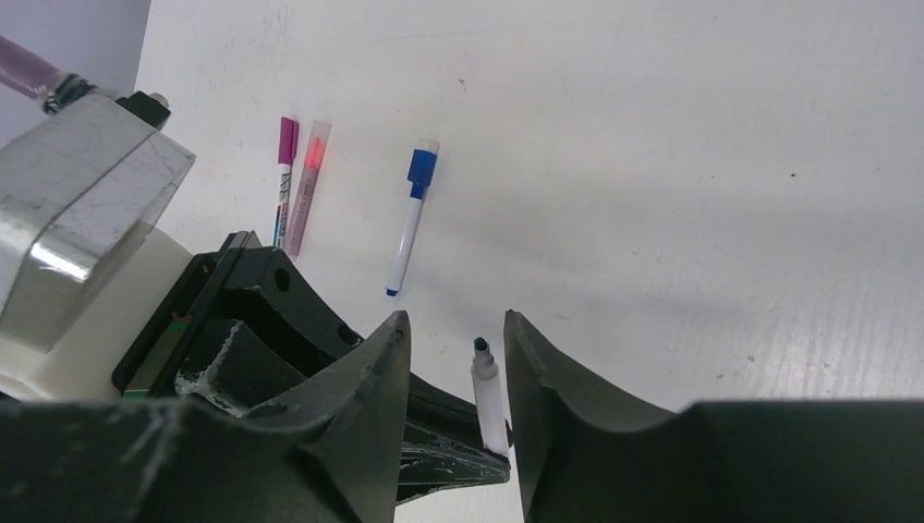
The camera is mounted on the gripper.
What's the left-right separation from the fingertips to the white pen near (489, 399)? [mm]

10 mm to the right to line up with the white pen near (489, 399).

